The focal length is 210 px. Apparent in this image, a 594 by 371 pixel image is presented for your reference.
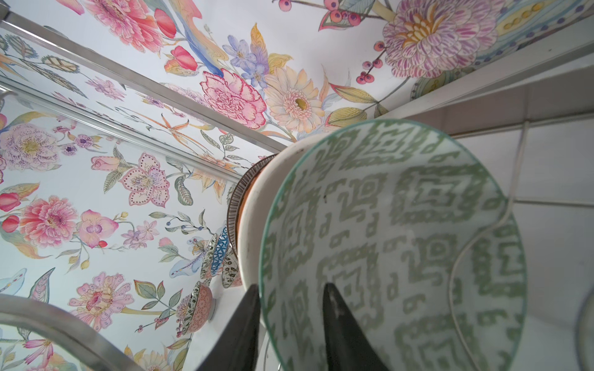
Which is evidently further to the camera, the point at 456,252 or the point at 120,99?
the point at 120,99

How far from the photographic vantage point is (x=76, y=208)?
614mm

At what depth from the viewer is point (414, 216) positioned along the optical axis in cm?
12.6

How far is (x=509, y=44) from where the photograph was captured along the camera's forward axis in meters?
0.17

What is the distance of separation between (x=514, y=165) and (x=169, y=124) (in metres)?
0.65

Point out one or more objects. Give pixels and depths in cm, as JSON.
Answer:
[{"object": "diamond-print bowl", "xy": [402, 240], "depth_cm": 12.9}]

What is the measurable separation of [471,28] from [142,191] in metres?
0.84

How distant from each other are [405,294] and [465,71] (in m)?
0.21

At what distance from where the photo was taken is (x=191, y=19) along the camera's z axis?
254 millimetres

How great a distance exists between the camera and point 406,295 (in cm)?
12.0

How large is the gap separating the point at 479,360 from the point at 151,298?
841mm

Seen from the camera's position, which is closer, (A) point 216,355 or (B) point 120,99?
(A) point 216,355

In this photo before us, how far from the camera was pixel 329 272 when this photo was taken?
11.8 centimetres

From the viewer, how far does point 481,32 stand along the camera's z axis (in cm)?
17.6

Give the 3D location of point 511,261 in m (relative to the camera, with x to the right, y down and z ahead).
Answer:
(0.100, 0.036, 0.093)

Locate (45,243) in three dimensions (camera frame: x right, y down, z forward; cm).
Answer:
(-67.8, 17.8, 57.5)

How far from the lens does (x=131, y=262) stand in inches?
25.95

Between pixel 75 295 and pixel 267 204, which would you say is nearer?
pixel 267 204
